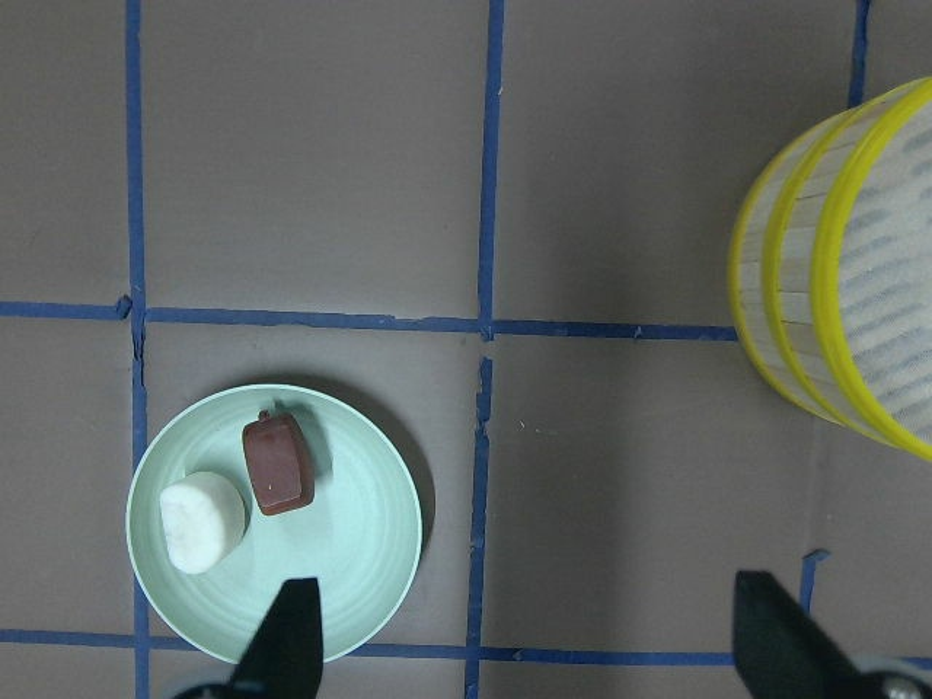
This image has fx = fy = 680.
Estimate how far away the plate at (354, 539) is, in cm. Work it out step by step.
True span ≈ 20.0 cm
Edge pixels: (127, 523), (421, 523)
Span in the image = 421 - 127 = 294 px
Distance from the camera = focal length · true span / span in the image = 680 · 20.0 / 294 = 46.3 cm
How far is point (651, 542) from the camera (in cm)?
48.8
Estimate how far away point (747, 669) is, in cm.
14.0
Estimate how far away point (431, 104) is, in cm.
45.7
